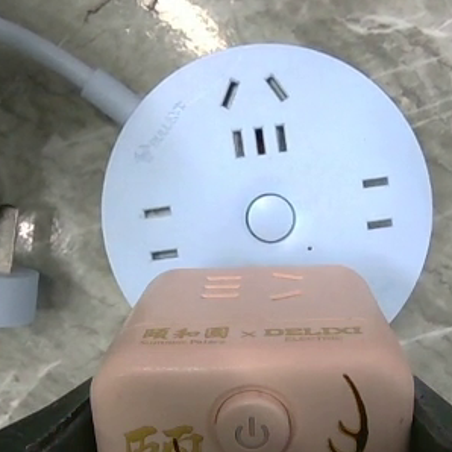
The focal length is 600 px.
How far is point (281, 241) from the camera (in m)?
0.18
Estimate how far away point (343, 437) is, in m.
0.10
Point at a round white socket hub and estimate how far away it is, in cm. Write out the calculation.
Pixel: (266, 155)
Opposite edges: (109, 167), (430, 188)
Span in the image = √((430 − 109)² + (188 − 167)²) = 322 px
Physical span ≈ 9.5 cm
Depth = focal length × physical span / span in the image = 600 × 9.5 / 322 = 17.7 cm
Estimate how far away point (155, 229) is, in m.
0.18
